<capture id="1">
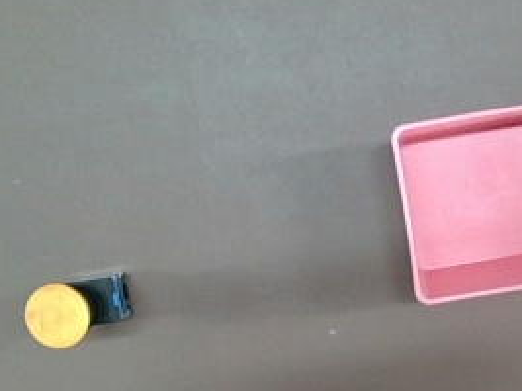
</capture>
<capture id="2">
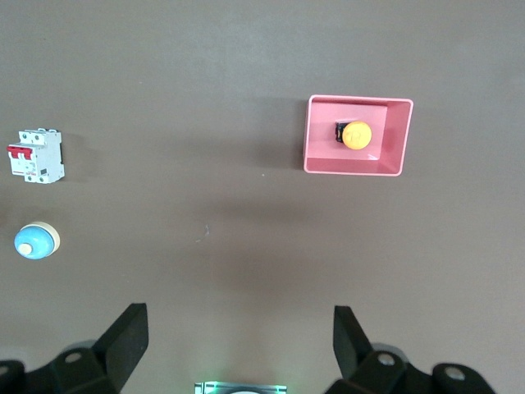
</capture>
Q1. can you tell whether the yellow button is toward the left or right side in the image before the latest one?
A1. left

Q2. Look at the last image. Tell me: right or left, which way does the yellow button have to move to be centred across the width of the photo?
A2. left

